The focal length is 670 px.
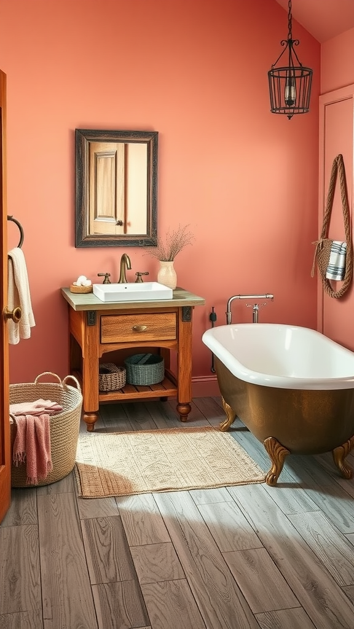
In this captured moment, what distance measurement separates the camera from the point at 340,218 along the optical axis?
4.51 metres

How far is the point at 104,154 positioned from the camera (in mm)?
4344

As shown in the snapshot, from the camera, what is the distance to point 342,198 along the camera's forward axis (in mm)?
4383

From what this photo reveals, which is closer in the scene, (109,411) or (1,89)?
(1,89)

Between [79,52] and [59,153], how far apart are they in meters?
0.64

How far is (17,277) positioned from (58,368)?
1.51 meters

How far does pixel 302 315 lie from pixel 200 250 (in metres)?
0.91

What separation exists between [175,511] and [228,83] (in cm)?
290

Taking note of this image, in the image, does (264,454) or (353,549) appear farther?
(264,454)

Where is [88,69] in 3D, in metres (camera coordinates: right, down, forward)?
(-0.56, -1.56, 4.27)

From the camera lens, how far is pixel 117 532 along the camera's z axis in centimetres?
277

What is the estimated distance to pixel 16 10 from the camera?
13.4ft

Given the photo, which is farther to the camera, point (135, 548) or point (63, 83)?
point (63, 83)

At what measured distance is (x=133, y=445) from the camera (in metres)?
3.79

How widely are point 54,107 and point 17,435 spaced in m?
2.19

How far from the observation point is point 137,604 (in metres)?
2.27

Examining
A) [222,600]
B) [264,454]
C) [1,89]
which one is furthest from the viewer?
[264,454]

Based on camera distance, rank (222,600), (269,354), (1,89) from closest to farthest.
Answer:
(222,600), (1,89), (269,354)

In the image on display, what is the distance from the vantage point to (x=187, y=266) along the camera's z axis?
4629 mm

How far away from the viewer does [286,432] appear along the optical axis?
3.14m

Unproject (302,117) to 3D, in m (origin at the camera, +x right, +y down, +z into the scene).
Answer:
(0.88, -1.38, 4.69)

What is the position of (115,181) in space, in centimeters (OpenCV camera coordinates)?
(-40, -87, 439)

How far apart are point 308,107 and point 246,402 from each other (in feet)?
5.38
